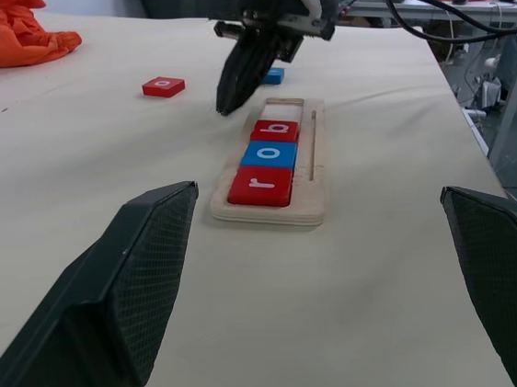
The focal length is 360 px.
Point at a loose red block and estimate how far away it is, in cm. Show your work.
Pixel: (163, 86)
Edges: (143, 85), (184, 89)
Size in pixels = √((184 − 143)² + (89 − 85)²) = 41 px
True size ≈ 3.9 cm
Depth = focal length × true size ÷ size in pixels = 360 × 3.9 ÷ 41 = 34.2 cm
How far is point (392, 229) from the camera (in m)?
0.186
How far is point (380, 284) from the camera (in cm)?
15.4
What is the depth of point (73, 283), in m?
0.059
